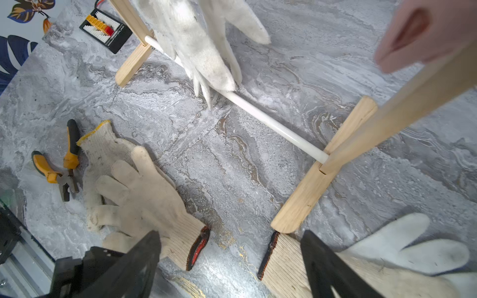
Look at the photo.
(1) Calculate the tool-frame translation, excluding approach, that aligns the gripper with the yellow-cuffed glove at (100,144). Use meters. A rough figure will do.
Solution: left: 0.26 meters, down: 0.06 meters
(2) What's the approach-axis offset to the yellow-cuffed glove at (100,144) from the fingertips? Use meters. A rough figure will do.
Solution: 0.23 meters
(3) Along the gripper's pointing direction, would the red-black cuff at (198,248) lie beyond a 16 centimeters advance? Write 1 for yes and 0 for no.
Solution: 0
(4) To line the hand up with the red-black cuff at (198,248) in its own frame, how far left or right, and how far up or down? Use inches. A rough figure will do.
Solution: left: 2 inches, down: 6 inches
